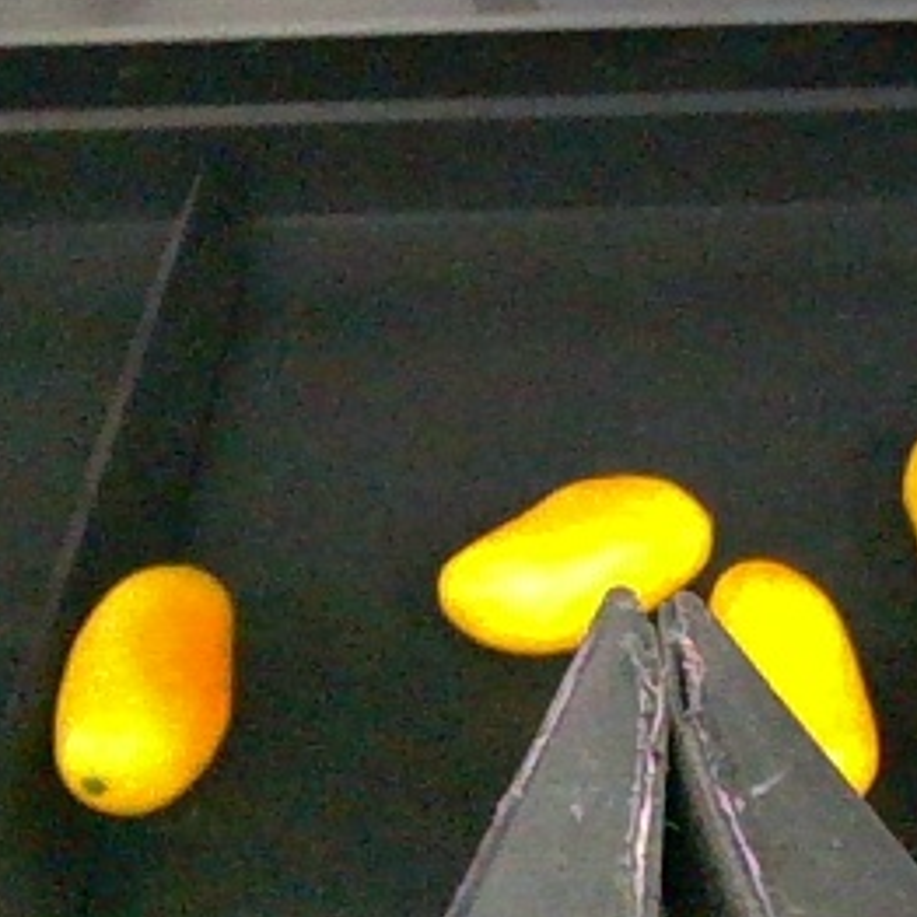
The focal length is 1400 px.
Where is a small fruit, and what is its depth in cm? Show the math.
Position in the image: (523, 589)
Edges: (458, 625), (697, 500)
Apparent span = √((697 - 458)² + (625 - 500)²) = 270 px
True span ≈ 12.2 cm
Depth = focal length · true span / apparent span = 1400 · 12.2 / 270 = 63.3 cm
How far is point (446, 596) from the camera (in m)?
0.612
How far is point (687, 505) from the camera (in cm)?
63.6
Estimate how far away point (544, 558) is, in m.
0.604
